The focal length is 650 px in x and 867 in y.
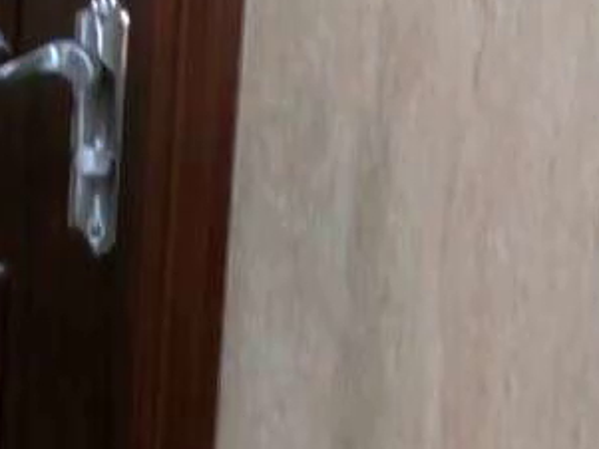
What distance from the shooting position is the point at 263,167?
0.425 meters

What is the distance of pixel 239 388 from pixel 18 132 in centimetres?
24.8

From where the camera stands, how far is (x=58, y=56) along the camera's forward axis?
1.569 ft

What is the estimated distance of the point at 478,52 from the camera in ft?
1.376

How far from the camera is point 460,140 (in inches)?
16.57

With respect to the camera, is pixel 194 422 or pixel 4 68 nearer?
pixel 194 422

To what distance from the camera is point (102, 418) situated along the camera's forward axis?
53.1 centimetres

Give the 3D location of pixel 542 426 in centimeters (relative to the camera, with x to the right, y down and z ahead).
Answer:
(16.6, 10.3, 42.3)

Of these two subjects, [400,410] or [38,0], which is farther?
[38,0]

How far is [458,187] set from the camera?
0.421m

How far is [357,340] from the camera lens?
16.74 inches

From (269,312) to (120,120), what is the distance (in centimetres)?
18.2

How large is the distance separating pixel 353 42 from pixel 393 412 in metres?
0.185

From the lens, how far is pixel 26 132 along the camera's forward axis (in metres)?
0.527

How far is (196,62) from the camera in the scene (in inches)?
15.86

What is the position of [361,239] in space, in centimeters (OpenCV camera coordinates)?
(4.2, 0.8, 42.4)

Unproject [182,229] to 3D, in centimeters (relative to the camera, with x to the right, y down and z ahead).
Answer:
(-7.1, 0.3, 40.3)

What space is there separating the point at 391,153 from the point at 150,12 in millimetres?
166

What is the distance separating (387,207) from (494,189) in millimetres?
72

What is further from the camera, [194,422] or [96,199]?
[96,199]

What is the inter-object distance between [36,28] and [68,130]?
6.4 cm
